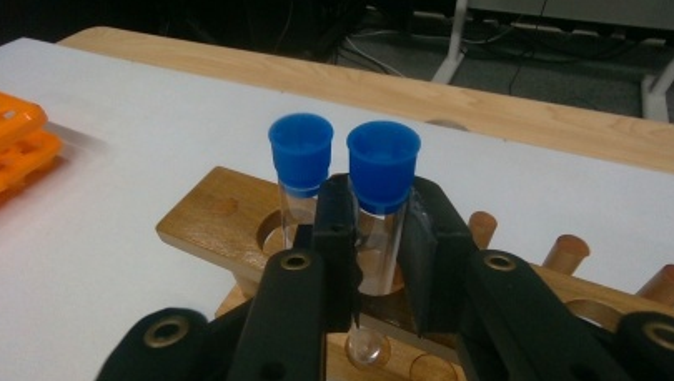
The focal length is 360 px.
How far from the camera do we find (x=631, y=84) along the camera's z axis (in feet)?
4.70

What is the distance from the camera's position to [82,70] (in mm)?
399

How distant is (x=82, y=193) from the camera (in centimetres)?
26.3

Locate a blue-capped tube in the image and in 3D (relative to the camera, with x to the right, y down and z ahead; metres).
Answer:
(383, 188), at (0.009, 0.000, 0.073)

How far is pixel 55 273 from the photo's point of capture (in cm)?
21.6

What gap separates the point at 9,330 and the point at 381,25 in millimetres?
2037

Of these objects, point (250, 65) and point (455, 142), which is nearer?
point (455, 142)

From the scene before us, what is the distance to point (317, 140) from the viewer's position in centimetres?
7.7

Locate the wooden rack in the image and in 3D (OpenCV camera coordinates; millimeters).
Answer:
(230, 217), at (-37, 9, 126)

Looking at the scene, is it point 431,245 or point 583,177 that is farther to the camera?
point 583,177

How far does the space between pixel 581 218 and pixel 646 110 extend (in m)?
1.44

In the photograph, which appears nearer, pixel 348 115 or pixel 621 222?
pixel 621 222

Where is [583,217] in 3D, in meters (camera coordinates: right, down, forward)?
(0.154, 0.017, 0.223)

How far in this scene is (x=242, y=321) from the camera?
0.222 ft

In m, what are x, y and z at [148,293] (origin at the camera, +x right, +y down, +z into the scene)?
(-0.106, 0.058, 0.203)

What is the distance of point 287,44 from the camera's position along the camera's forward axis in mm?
1495

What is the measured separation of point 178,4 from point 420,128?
1.42 meters

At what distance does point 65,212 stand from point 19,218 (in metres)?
0.03

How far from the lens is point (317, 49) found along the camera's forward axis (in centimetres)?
158.4
